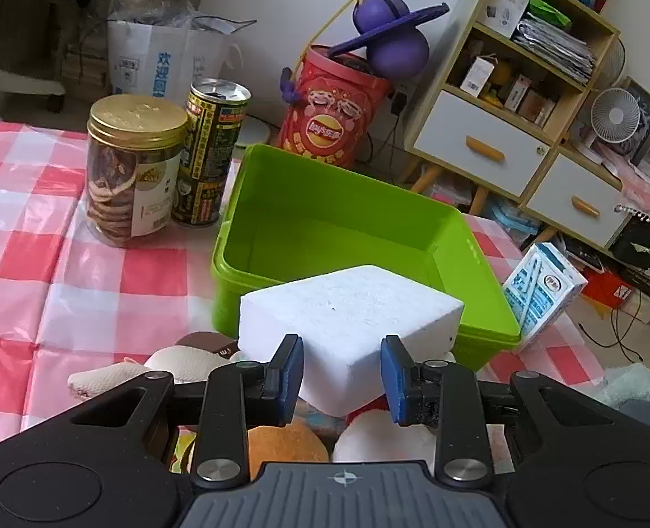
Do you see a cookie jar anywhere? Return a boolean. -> true
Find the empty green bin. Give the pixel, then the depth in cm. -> column 340, row 230, 46.2 centimeters
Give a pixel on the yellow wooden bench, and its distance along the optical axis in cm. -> not in this picture
